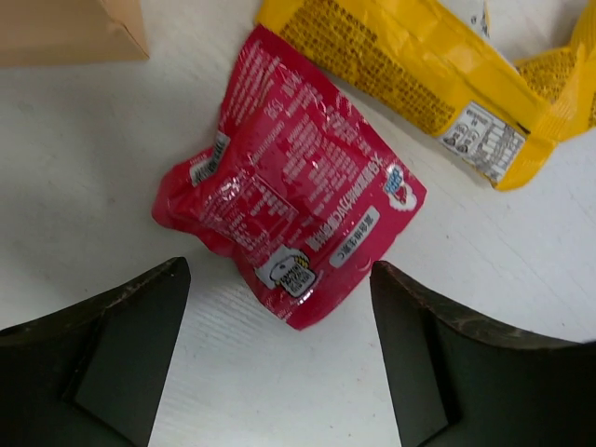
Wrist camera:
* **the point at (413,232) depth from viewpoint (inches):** 7.0
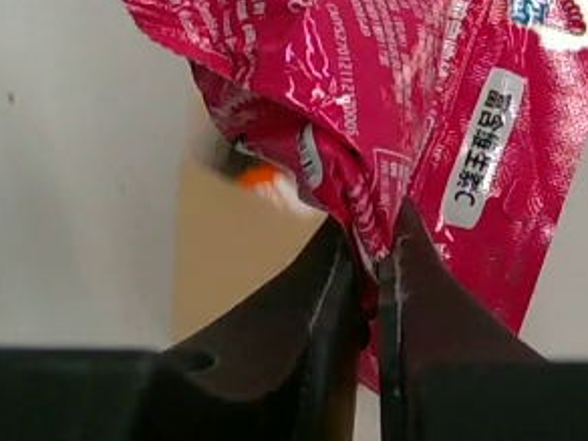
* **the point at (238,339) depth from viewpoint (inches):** 3.3
